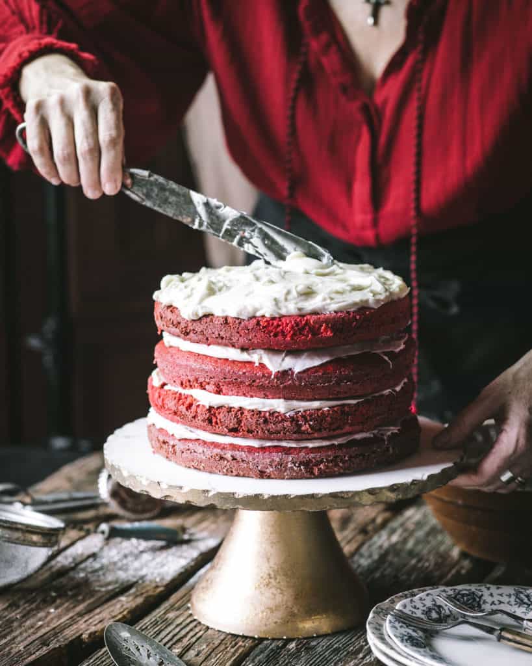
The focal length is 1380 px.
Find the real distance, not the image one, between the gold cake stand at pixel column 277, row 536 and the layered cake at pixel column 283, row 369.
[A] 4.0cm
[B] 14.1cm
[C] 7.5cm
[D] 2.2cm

B

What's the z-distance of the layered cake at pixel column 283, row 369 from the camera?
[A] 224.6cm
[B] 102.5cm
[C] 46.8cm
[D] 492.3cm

B

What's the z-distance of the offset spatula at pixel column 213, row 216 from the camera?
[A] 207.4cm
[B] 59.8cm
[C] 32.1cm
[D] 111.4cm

D

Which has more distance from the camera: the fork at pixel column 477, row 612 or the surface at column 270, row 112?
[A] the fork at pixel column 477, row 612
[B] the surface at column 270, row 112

B

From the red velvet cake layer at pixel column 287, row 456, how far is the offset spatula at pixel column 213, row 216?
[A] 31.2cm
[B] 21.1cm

B

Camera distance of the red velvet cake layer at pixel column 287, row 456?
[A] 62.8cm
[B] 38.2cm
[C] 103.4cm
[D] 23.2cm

C

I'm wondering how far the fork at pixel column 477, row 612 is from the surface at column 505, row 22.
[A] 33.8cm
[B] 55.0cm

B

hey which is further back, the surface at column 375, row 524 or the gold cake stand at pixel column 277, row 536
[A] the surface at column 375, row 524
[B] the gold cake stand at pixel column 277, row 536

A

